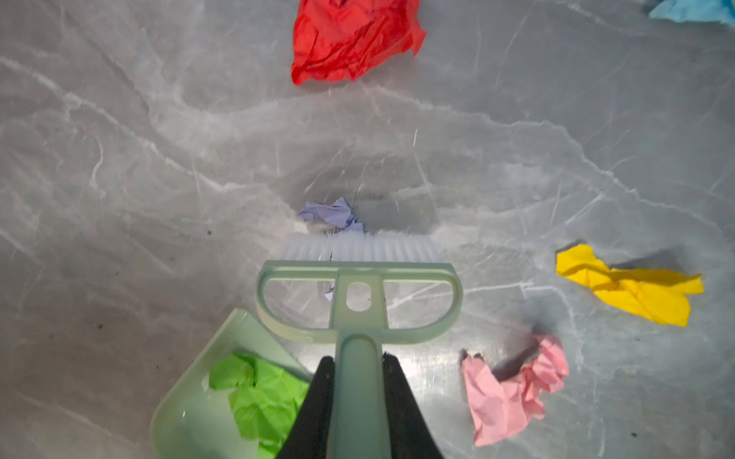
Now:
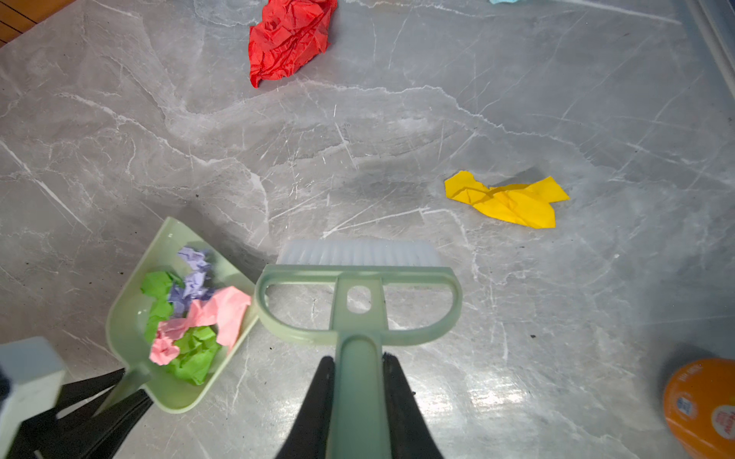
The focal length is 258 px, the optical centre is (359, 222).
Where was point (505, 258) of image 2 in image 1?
[616, 350]
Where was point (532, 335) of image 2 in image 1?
[633, 433]
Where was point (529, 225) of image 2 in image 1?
[654, 319]
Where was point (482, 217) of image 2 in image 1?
[595, 301]
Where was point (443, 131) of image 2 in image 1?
[561, 188]
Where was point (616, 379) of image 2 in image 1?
out of view
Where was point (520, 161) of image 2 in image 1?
[650, 238]
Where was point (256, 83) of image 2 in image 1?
[300, 79]
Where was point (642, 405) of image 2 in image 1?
out of view
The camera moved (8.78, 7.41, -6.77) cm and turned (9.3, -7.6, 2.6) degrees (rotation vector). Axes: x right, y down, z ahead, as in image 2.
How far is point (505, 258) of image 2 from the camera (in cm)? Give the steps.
In image 1: (616, 350)
Lens distortion: small, but non-square pixels can throw off triangulation
Estimated depth ≈ 20.7 cm
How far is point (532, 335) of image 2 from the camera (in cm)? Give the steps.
In image 1: (633, 433)
Lens distortion: small, but non-square pixels can throw off triangulation
Estimated depth ≈ 19.7 cm
